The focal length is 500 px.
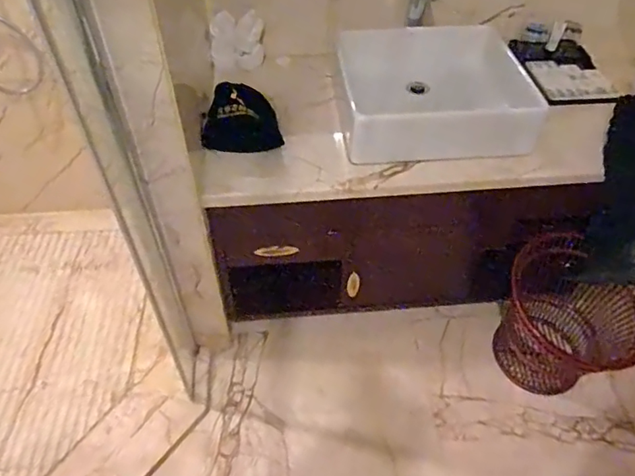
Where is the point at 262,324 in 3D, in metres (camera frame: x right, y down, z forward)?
(-0.182, 0.286, 1.724)

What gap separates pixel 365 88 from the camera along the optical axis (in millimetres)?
1322

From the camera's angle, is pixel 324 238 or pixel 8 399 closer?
pixel 324 238

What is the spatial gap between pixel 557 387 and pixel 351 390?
0.63 meters

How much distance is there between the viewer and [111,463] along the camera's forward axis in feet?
4.84

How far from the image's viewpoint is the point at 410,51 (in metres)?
1.34

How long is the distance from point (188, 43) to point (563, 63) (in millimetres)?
1190

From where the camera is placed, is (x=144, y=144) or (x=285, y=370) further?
(x=285, y=370)

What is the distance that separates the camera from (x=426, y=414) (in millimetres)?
1522

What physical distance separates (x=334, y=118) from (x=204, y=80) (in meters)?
0.54

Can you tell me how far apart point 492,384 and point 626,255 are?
22.46 inches

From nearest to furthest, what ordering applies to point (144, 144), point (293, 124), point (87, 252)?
point (144, 144) < point (293, 124) < point (87, 252)

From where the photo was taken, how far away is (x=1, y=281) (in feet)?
6.50

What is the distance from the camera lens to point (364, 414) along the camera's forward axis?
1523mm

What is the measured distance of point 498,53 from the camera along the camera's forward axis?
1367 millimetres

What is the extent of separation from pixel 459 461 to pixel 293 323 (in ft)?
2.06

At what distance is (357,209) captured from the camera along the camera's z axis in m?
1.42

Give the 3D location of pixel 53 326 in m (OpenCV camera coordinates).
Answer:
(-0.903, 0.296, 1.776)

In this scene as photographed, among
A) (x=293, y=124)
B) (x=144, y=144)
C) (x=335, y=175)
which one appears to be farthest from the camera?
(x=293, y=124)

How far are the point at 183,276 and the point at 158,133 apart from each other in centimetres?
51.0

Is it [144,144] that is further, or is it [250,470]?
[250,470]

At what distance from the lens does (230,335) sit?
167.7 centimetres

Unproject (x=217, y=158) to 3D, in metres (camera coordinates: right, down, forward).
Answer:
(-0.249, -0.201, 1.246)
